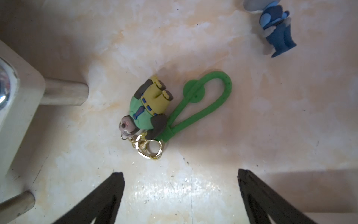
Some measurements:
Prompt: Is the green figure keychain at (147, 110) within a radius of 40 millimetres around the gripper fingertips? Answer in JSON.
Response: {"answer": false}

